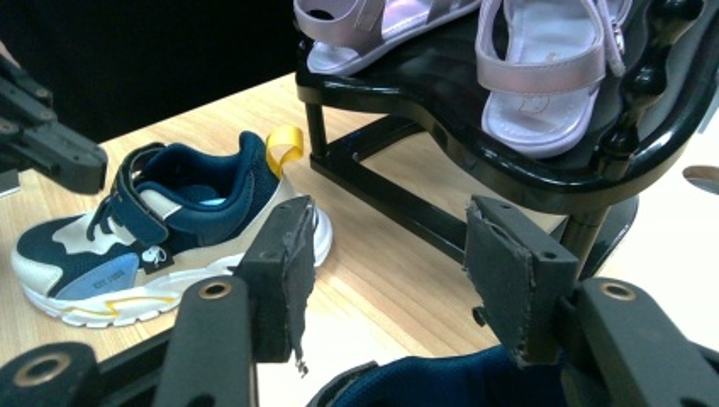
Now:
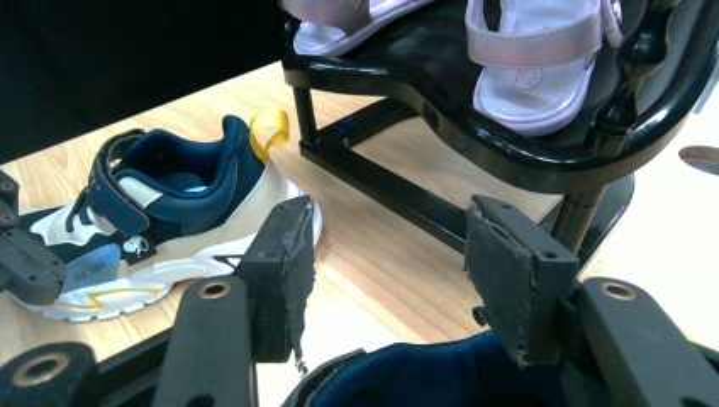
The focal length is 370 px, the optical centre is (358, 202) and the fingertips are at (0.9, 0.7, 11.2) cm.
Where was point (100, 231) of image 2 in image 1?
[120, 241]
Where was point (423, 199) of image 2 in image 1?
[429, 213]
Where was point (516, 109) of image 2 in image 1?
[523, 132]
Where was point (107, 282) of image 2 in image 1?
[125, 290]
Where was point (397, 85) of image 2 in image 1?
[408, 105]
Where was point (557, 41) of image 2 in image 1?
[562, 71]
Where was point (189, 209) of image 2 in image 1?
[206, 221]
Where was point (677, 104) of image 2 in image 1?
[678, 131]
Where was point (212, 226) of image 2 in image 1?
[228, 238]
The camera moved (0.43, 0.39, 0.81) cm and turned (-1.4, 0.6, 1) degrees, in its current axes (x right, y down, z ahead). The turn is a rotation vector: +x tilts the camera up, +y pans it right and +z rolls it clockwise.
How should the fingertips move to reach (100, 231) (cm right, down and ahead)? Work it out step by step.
Same point in image 1: (120, 241)
Lens distortion: small
Corrected for the turn = (120, 241) rotated by (1.4, -0.6, -1) degrees = (116, 236)
Parallax in x = 116 - 100 = 16 px
Pixels from centre = 116 - 358 = -242 px
Depth = (focal length * move right - pixels from centre * move ahead) / parallax = (370 * 0.43 - (-242) * 0.81) / 16 = (159.1 - (-196.02)) / 16 = 355.12 / 16 = 22.2 cm
Right of the camera = (x - centre x) * depth / focal length = (100 - 358) * 22.2 / 370 = -15.5 cm
Down from the camera = (y - centre y) * depth / focal length = (231 - 202) * 22.2 / 370 = 1.7 cm
Offset = (right, down, depth) - fingertips = (-15.5, 1.7, 22.2) - (0.9, 0.7, 11.2) = (-16.4, 1.0, 11.0) cm
Between the fingers? no
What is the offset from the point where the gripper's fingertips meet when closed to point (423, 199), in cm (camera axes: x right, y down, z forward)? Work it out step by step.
Same point in image 1: (429, 213)
Lens distortion: small
Corrected for the turn = (429, 213) rotated by (1.4, -0.6, -1) degrees = (425, 203)
Parallax in y = 203 - 199 = 4 px, too small to triangulate
Depth ≈ 29.5 cm
Right of the camera = (x - centre x) * depth / focal length = (423 - 358) * 29.5 / 370 = 5.2 cm
Down from the camera = (y - centre y) * depth / focal length = (199 - 202) * 29.5 / 370 = -0.2 cm
Offset = (right, down, depth) - fingertips = (5.2, -0.2, 29.5) - (0.9, 0.7, 11.2) = (4.3, -0.9, 18.3) cm
Between the fingers? no
